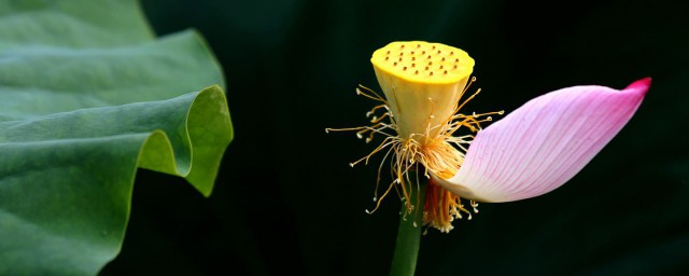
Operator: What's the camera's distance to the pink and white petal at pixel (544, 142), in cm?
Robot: 51 centimetres
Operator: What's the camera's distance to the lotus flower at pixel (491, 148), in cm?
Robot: 51 centimetres
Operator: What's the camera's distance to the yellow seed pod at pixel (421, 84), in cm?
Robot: 53 centimetres
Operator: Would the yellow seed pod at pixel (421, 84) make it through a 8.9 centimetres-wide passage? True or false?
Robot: True
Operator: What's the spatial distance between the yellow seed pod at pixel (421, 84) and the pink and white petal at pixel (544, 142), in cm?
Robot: 5 centimetres
